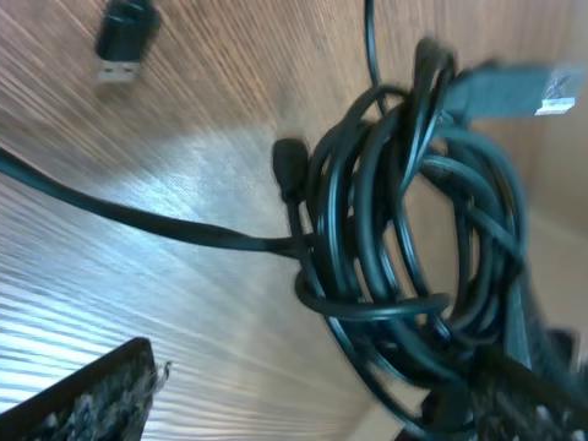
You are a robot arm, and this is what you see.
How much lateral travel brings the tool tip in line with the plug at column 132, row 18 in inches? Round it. It's 3 inches to the left.
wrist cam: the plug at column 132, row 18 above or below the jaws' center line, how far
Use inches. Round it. I'd say 3 inches up.
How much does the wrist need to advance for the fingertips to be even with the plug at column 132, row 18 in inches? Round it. Something like 4 inches.
